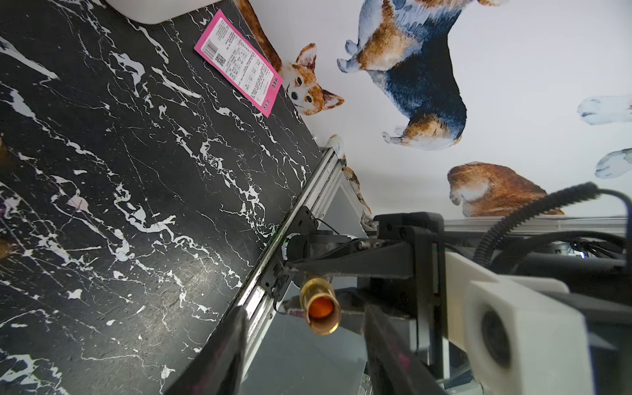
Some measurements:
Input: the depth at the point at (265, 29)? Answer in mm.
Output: approx. 511 millimetres
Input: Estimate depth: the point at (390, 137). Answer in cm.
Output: approx. 54.5 centimetres
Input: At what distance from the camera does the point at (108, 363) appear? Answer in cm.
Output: approx. 27.0 centimetres
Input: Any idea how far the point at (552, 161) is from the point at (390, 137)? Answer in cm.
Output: approx. 29.9 centimetres
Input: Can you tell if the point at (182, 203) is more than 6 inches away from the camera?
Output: yes
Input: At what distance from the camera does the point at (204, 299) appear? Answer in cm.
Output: approx. 35.8 centimetres
